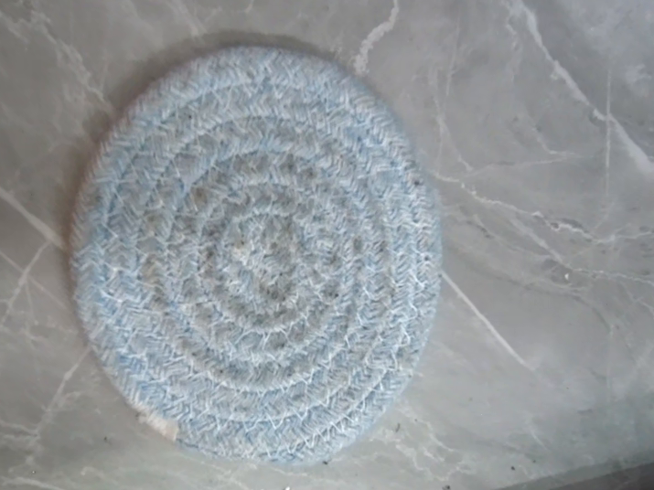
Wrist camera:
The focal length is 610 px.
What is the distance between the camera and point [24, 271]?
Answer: 146 millimetres
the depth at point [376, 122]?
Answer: 177 millimetres
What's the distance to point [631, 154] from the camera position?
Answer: 222 millimetres
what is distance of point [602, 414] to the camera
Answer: 228 millimetres
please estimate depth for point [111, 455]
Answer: 157 millimetres
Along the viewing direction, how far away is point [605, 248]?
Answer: 221 millimetres
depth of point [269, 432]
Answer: 170 millimetres
